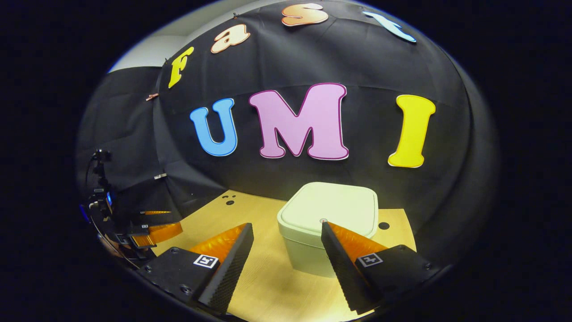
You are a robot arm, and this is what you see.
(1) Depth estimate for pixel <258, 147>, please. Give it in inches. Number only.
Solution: 23.1
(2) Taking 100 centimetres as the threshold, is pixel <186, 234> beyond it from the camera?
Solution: no
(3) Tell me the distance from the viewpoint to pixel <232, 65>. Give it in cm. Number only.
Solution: 42.0
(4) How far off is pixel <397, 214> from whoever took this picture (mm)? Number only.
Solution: 502
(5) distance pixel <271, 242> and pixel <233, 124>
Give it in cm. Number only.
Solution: 56.7
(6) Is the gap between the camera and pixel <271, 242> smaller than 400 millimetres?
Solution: no
